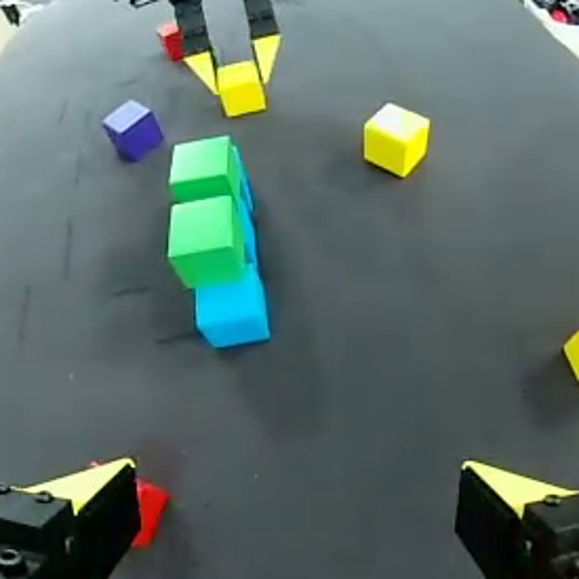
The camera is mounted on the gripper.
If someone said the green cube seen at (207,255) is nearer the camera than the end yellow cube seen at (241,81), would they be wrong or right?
Right.
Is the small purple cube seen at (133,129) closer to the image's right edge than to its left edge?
No.
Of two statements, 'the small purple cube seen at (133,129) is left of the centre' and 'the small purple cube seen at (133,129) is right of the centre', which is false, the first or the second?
The second.
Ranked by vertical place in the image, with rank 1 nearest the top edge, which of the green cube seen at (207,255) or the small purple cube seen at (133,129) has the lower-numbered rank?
The small purple cube.
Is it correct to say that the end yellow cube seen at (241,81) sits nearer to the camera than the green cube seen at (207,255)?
No.
